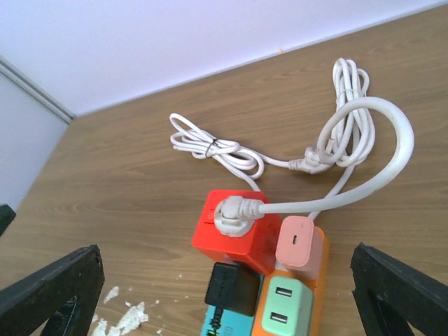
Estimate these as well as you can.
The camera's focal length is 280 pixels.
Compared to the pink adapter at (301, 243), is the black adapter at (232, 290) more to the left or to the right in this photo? left
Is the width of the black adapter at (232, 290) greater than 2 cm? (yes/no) yes
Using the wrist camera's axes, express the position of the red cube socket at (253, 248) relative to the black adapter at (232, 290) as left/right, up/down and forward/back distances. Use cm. right 1.6 cm, up 3.3 cm and forward 0.3 cm
